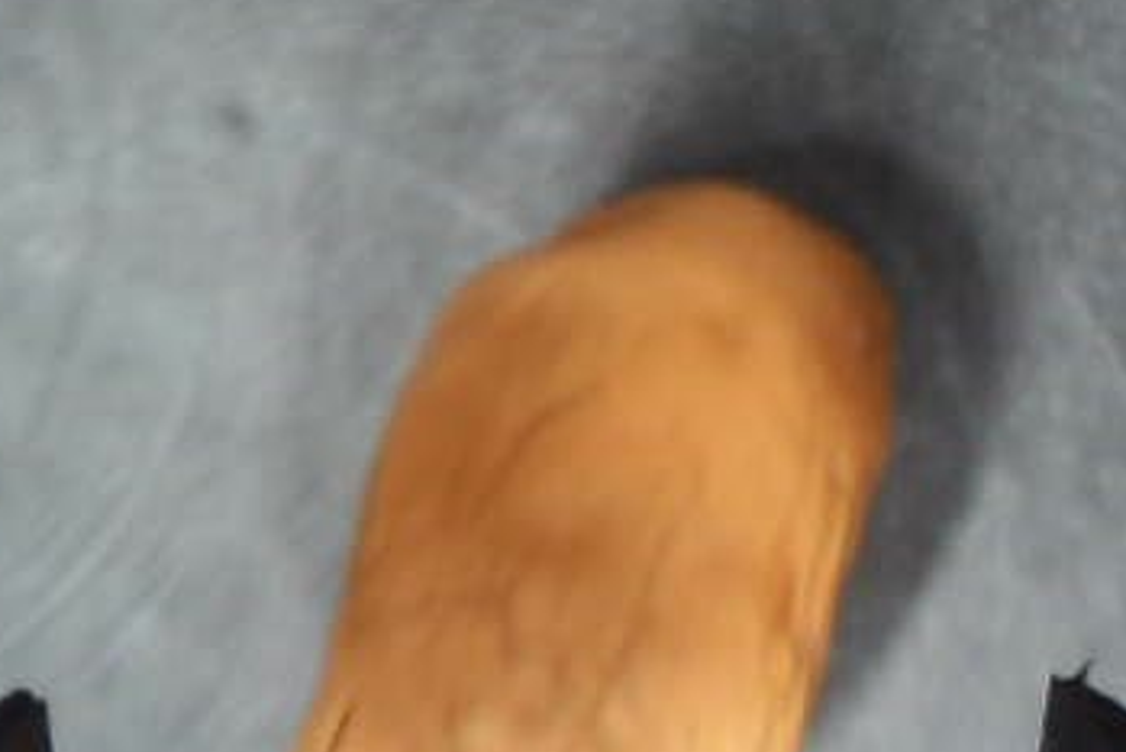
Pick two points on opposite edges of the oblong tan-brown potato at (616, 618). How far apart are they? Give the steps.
Actual size ≈ 4.5 cm
Opposite edges: (359, 542), (816, 678)
Size in the image = √((816 - 359)² + (678 - 542)²) = 477 px
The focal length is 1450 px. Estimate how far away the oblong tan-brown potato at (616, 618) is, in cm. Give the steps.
Distance = focal length · actual size / size in the image = 1450 · 4.5 / 477 = 13.7 cm
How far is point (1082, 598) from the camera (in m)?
0.166
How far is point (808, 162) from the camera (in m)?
0.166
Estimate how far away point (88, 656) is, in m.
0.199
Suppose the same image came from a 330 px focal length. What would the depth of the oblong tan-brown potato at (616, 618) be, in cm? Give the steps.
Distance = focal length · actual size / size in the image = 330 · 4.5 / 477 = 3.1 cm
